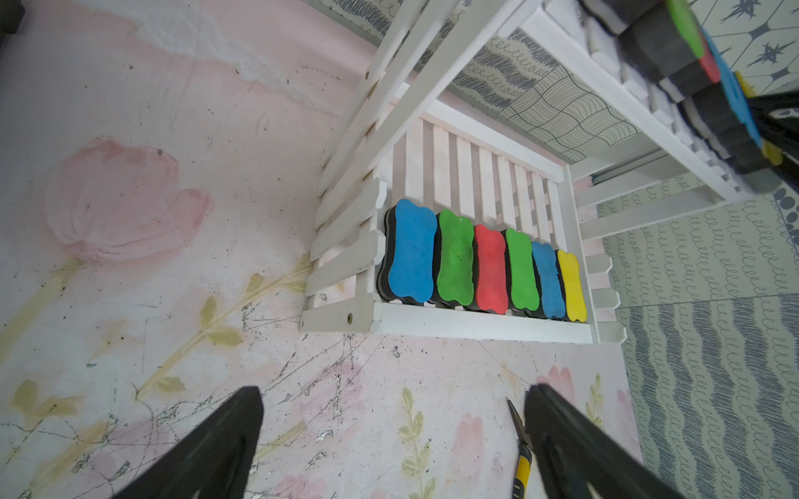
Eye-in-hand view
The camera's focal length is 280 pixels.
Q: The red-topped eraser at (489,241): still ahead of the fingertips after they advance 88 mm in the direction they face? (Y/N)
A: Y
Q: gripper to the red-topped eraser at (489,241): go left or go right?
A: Confirmed: right.
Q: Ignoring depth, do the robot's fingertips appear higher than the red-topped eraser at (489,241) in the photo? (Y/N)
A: N.
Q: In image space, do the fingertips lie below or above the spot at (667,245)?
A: In the image, the fingertips are below the spot at (667,245).
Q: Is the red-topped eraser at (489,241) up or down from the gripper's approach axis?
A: It's down.
